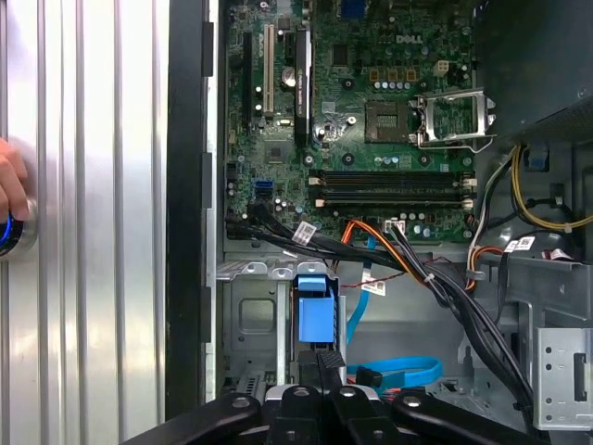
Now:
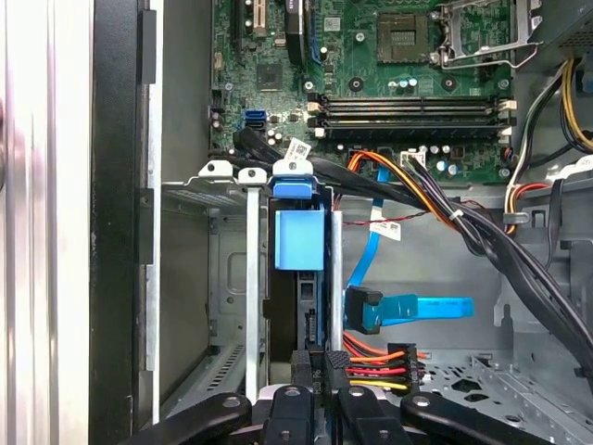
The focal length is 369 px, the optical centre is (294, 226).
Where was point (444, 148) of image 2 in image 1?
[420, 215]
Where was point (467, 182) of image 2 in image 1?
[438, 240]
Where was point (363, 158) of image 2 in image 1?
[355, 226]
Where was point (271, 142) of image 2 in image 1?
[278, 209]
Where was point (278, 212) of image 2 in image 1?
[301, 300]
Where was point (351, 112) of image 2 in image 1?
[345, 186]
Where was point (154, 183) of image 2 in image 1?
[211, 282]
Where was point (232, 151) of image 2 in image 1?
[244, 216]
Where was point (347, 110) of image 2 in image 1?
[342, 184]
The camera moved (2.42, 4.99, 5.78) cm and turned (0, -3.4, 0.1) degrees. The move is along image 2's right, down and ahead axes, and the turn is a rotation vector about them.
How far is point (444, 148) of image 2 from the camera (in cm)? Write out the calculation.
Same point in image 1: (420, 215)
Lens distortion: small
Without the rotation = (420, 215) rotated by (0, 3.4, -0.1) degrees = (445, 215)
Parallax in y = 215 − 148 = 67 px
Pixels from centre = 215 − 226 = -11 px
Depth = (focal length × move down − pixels from centre × move ahead) / parallax = (369 × 4.99 − (-11) × 5.78) / 67 = (1841.31 − (-63.58)) / 67 = 1904.89 / 67 = 28.4 cm
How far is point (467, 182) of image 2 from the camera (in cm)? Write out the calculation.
Same point in image 1: (438, 240)
Lens distortion: small
Without the rotation = (438, 240) rotated by (0, 3.4, -0.1) degrees = (464, 240)
Parallax in y = 240 − 182 = 58 px
Pixels from centre = 240 − 226 = 14 px
Depth = (focal length × move down − pixels from centre × move ahead) / parallax = (369 × 4.99 − 14 × 5.78) / 58 = (1841.31 − 80.92) / 58 = 1760.39 / 58 = 30.4 cm
